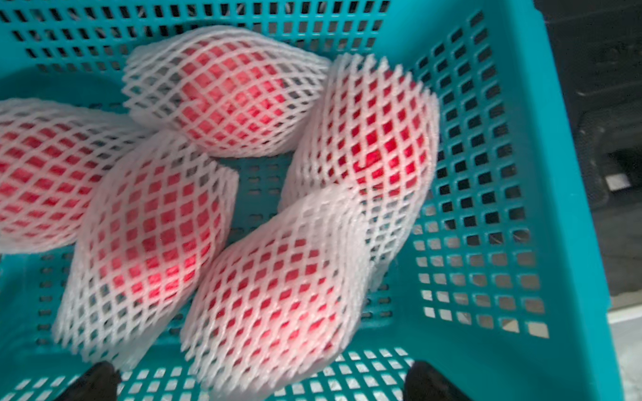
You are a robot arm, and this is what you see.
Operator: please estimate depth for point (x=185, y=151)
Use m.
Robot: 0.164 m
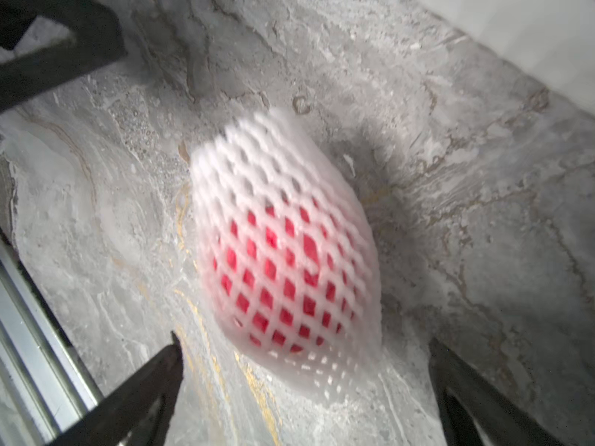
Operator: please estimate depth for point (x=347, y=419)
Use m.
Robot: 0.150 m
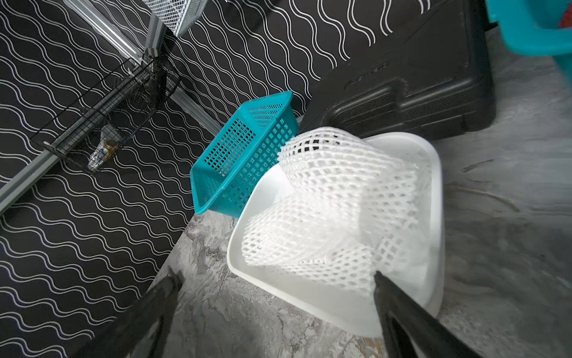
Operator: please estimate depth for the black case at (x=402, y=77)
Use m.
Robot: 0.230 m
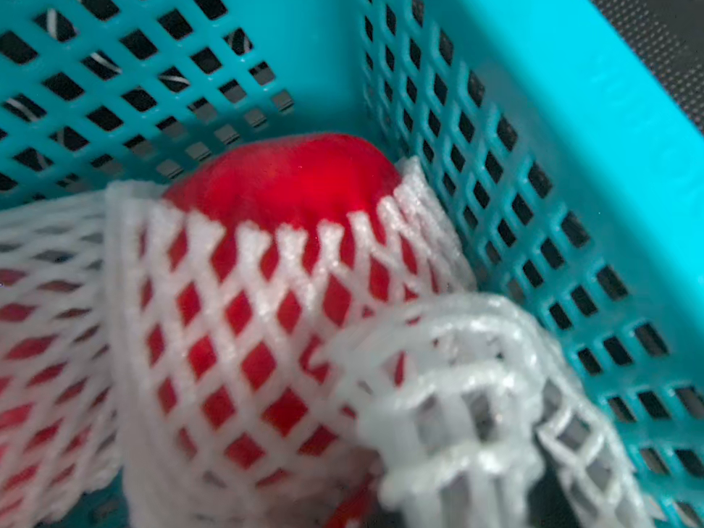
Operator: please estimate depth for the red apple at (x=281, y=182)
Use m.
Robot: 0.129 m
